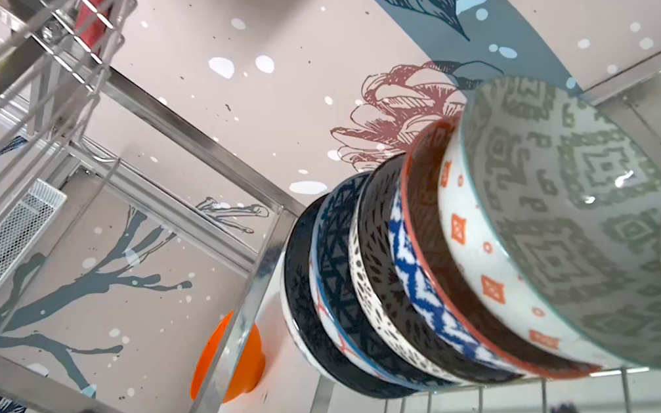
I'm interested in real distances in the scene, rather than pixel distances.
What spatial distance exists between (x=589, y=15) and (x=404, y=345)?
0.988 ft

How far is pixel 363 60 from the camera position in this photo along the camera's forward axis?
0.451m

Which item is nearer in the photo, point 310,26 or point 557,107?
point 557,107

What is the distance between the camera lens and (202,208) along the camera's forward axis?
0.793 meters

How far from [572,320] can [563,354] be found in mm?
26

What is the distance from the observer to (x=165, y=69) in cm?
55.9

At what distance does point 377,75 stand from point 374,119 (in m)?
0.058

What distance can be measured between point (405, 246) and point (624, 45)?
298 mm

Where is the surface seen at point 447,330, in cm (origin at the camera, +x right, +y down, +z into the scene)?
(4.6, 4.5, 17.7)

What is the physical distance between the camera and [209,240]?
2.692ft

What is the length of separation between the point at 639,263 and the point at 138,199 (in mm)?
746

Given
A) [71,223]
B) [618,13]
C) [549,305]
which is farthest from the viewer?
[71,223]

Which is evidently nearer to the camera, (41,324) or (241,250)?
(41,324)

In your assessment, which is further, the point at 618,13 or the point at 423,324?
the point at 618,13

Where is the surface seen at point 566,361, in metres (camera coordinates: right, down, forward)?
(0.088, 0.053, 0.169)

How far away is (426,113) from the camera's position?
18.57 inches

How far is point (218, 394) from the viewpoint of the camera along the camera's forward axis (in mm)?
256

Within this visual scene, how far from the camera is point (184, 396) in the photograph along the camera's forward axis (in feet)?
2.451

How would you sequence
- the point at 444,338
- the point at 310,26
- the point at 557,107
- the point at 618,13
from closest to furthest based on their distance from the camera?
the point at 444,338
the point at 557,107
the point at 618,13
the point at 310,26

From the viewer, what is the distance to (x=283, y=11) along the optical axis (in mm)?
439

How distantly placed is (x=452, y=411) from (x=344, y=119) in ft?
1.048

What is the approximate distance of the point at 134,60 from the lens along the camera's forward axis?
1.855 ft

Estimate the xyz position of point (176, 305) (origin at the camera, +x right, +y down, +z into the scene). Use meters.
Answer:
(-0.269, 0.159, 0.780)
